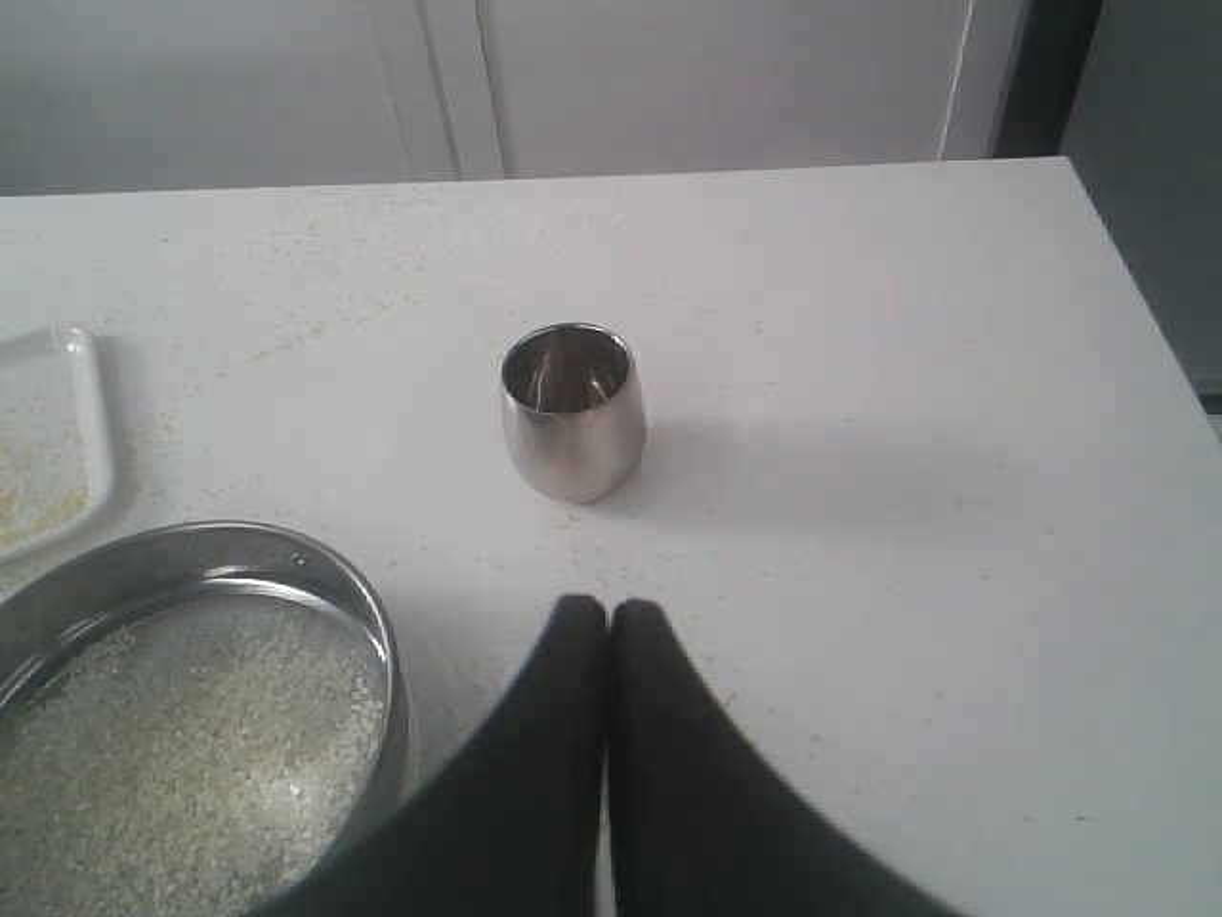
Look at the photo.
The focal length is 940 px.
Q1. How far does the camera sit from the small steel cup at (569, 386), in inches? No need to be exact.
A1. 20 inches.

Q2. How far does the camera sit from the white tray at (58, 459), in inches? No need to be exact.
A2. 22 inches.

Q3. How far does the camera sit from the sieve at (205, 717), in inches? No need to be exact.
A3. 17 inches.

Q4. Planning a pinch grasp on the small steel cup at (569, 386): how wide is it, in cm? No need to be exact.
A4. 7 centimetres.

